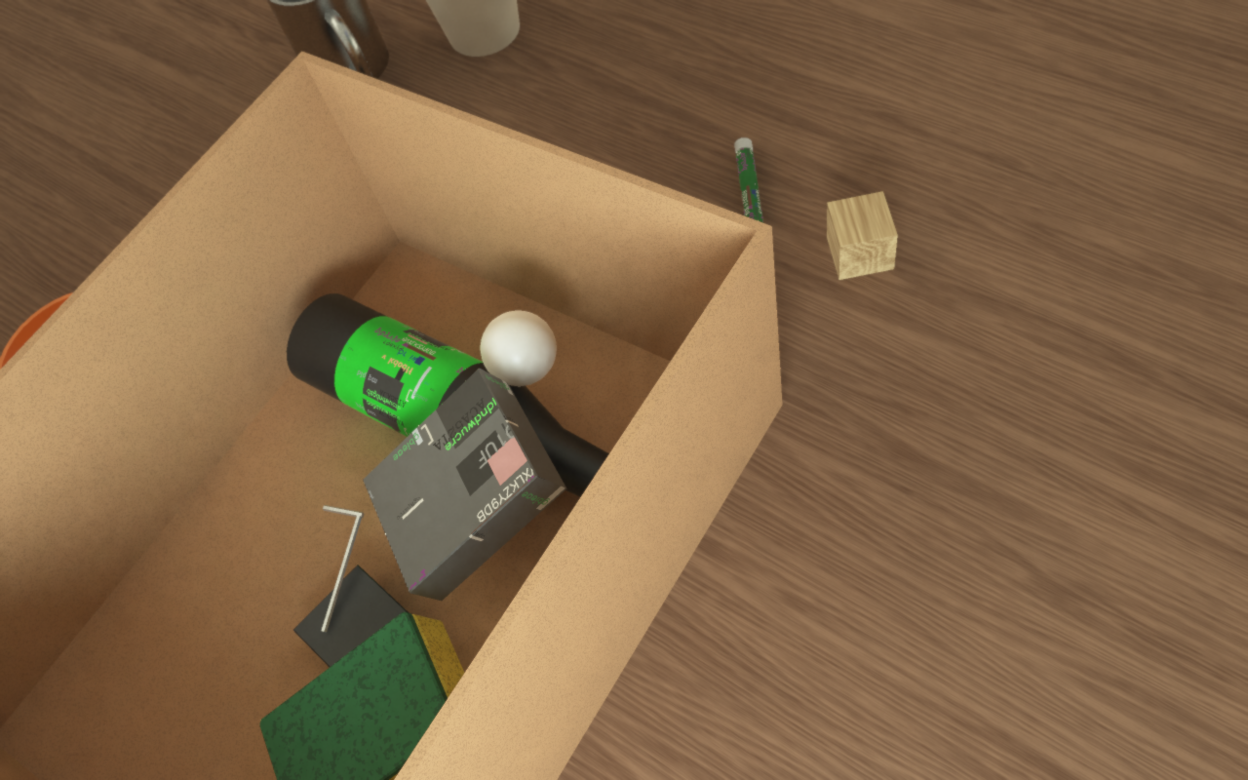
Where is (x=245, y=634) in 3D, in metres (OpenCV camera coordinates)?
(-0.218, 0.141, 0.626)

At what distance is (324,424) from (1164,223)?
0.540m

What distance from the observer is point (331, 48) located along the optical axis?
2.649ft

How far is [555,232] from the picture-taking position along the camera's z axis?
24.35 inches

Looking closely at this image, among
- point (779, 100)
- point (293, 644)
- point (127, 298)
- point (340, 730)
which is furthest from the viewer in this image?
point (779, 100)

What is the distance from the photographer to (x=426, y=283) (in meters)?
0.735

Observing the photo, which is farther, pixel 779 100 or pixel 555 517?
pixel 779 100

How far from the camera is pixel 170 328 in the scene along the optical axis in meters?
0.610

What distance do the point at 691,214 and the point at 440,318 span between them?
0.820ft

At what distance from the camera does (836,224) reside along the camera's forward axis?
66.8 centimetres

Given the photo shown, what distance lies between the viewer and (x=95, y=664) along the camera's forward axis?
631 millimetres

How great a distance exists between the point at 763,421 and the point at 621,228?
0.471ft

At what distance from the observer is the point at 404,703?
523 mm

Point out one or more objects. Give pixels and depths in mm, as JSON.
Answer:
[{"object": "sponge", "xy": [366, 706], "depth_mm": 532}, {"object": "cube", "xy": [861, 235], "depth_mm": 661}]

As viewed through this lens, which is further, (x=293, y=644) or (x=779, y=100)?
(x=779, y=100)

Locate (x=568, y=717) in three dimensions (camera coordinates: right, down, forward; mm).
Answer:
(-27, 161, 537)

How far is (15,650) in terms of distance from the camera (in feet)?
1.990

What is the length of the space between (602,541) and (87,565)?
337mm
